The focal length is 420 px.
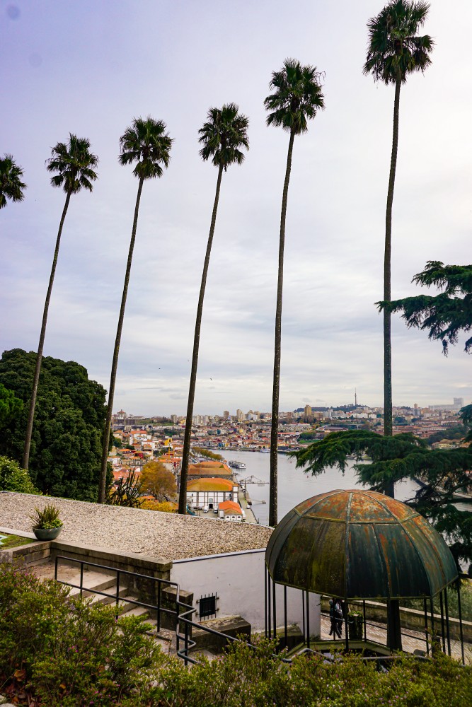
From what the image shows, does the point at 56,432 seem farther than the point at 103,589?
Yes

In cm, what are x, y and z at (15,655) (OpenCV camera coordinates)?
(-210, 288, 399)

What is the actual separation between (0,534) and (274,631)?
775cm

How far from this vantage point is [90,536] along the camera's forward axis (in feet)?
35.9

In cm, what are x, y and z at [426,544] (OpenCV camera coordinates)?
(203, 204, 446)

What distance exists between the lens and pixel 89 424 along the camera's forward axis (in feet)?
77.4

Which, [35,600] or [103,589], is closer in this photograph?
[35,600]

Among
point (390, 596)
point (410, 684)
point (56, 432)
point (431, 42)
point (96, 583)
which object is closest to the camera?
point (410, 684)

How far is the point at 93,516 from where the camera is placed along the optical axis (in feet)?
44.3

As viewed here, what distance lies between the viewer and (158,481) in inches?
2302

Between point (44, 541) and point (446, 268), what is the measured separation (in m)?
13.1

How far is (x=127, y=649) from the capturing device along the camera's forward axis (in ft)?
12.4

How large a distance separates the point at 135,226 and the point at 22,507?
1280cm

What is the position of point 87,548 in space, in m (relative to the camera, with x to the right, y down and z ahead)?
(-3.06, 4.01, 8.61)

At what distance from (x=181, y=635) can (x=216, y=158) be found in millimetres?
17621

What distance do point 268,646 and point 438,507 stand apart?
8.82 meters

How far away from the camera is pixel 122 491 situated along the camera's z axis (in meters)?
21.4

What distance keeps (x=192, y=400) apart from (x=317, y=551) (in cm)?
1241

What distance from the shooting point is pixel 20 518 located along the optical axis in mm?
12383

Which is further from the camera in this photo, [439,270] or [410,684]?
[439,270]

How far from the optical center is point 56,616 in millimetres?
4098

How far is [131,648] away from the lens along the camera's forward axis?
12.4 ft

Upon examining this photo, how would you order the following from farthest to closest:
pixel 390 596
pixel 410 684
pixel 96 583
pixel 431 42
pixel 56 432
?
pixel 56 432, pixel 431 42, pixel 96 583, pixel 390 596, pixel 410 684
